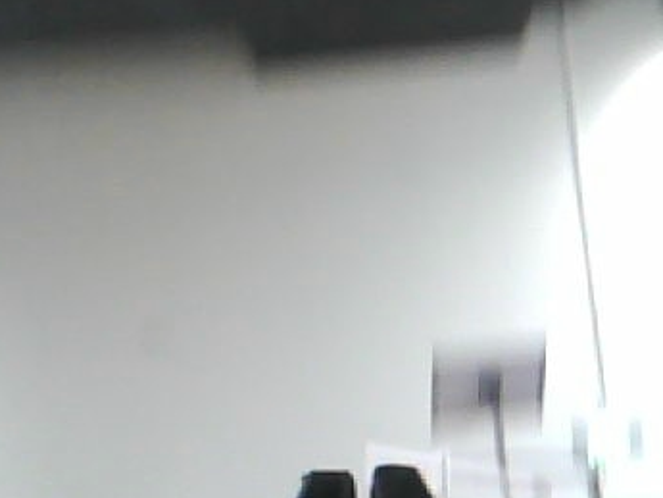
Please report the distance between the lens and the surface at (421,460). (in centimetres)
171.9

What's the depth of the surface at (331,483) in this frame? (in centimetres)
11.1

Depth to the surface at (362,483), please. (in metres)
0.108

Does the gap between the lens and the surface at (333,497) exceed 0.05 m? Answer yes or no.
yes

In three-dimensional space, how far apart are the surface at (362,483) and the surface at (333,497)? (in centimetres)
0.5

